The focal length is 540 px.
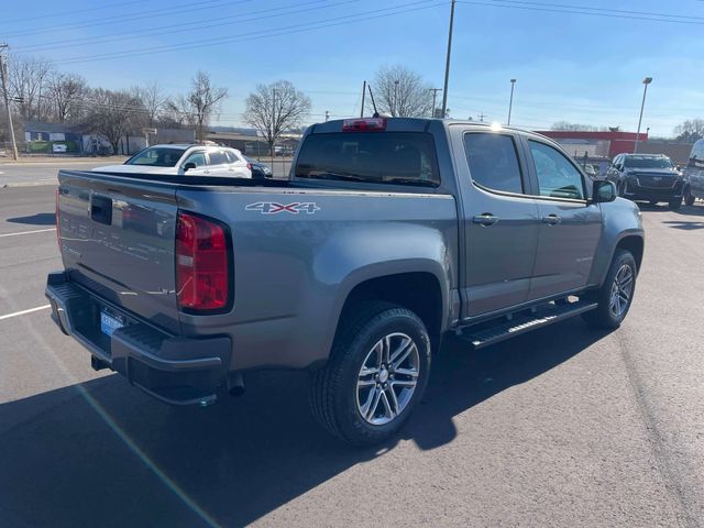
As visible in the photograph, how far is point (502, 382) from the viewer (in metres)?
4.45

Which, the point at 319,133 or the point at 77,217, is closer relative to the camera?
the point at 77,217

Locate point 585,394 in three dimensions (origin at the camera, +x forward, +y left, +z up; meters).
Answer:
(4.23, -1.82, -1.02)

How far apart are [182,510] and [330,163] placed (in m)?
2.83

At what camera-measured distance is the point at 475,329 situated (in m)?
4.22

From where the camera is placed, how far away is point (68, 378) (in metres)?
4.18

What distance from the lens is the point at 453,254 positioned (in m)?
3.67

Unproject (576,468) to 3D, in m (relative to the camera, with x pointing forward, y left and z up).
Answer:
(3.22, -1.33, -1.21)

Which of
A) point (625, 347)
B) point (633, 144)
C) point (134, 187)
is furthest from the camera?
point (633, 144)

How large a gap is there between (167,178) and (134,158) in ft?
30.6

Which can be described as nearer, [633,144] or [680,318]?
[680,318]

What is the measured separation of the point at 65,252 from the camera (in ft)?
12.2

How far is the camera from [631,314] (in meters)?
6.54

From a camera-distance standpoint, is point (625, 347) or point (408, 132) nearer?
point (408, 132)

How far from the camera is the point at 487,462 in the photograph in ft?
10.6

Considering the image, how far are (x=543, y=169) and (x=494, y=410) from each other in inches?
84.1

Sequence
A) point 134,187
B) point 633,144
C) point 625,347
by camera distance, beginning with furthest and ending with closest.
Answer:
1. point 633,144
2. point 625,347
3. point 134,187

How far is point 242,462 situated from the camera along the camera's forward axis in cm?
319

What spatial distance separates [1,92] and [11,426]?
6294cm

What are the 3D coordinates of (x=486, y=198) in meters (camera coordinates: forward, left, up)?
(3.92, -0.97, 0.47)

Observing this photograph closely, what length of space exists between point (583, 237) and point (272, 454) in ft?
11.3

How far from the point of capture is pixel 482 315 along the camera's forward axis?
409 centimetres

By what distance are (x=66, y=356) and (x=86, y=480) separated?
1930 mm
